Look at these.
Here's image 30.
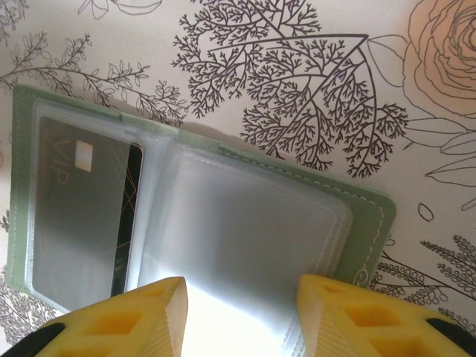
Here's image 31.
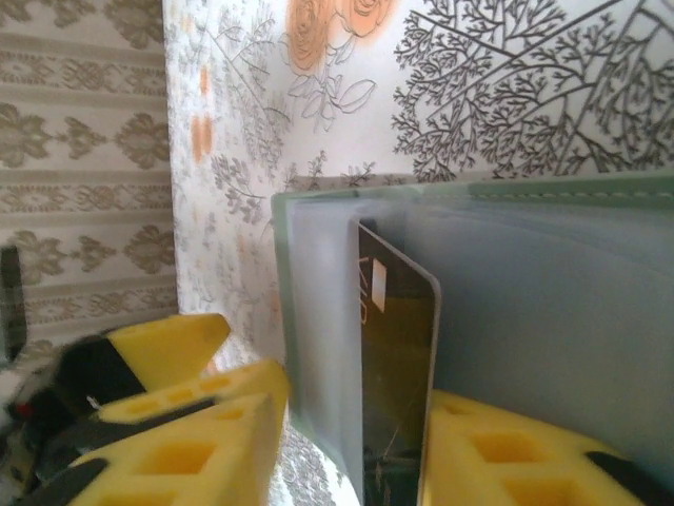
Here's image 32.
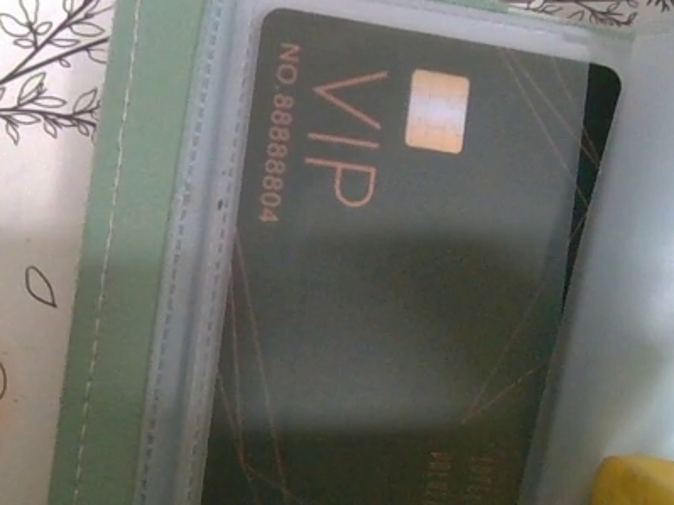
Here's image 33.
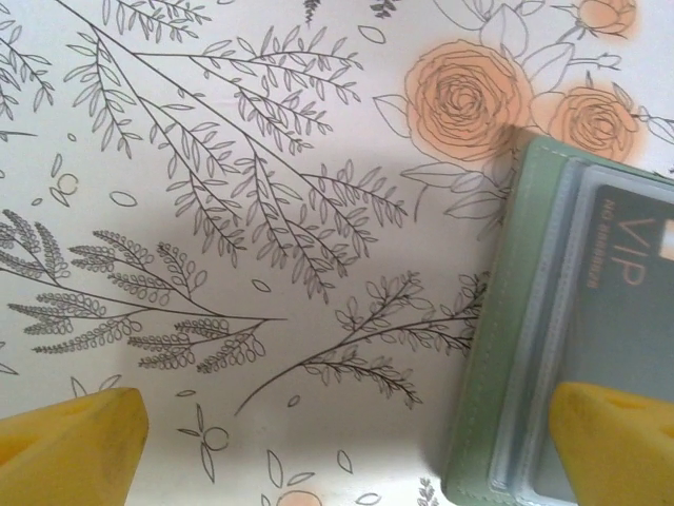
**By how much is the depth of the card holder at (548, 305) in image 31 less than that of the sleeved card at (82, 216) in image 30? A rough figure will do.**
6 centimetres

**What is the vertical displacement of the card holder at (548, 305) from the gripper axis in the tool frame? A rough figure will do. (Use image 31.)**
3 centimetres up

